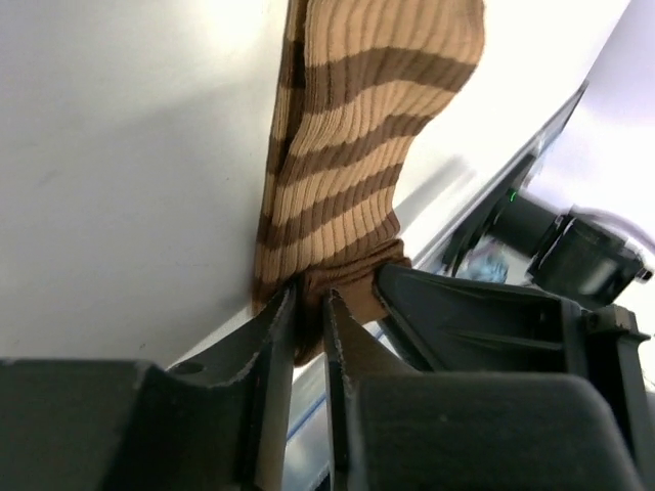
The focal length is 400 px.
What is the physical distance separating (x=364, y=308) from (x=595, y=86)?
2.000 ft

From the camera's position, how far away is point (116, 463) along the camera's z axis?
31 millimetres

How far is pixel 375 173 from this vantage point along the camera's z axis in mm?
146

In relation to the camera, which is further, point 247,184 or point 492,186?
point 492,186

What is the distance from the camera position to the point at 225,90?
8.3cm

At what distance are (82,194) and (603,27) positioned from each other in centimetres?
54.3

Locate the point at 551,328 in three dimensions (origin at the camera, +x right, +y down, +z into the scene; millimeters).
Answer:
(97, 35, 170)

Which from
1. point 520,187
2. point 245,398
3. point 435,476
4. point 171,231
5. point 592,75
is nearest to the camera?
point 435,476

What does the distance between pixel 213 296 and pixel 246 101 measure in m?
0.06

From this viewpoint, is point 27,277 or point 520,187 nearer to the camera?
point 27,277

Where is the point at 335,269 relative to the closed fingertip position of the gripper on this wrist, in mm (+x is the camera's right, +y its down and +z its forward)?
(9, -9, 6)

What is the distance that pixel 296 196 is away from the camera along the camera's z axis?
121mm

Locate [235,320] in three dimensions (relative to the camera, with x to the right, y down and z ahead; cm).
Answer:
(-3.2, 2.6, 14.4)

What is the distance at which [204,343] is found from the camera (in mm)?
136

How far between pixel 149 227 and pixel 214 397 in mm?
55

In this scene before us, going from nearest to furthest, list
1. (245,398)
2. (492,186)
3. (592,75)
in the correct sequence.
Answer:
(245,398) → (492,186) → (592,75)

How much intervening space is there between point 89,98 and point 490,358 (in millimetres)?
163

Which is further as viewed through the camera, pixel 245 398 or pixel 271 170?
pixel 271 170

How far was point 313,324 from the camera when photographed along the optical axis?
148mm

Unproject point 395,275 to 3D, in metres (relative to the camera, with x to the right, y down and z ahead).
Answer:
(0.030, 0.012, 0.175)

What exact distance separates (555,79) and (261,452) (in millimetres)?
428

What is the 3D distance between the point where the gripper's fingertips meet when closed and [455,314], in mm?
67

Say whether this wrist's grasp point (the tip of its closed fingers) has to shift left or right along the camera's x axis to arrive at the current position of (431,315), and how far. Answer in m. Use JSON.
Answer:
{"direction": "right", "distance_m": 0.051}

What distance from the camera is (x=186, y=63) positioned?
0.07m

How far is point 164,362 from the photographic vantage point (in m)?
0.12

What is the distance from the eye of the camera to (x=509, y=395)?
3.2 centimetres

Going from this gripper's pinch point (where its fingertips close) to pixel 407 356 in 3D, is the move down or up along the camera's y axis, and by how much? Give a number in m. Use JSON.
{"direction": "down", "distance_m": 0.031}
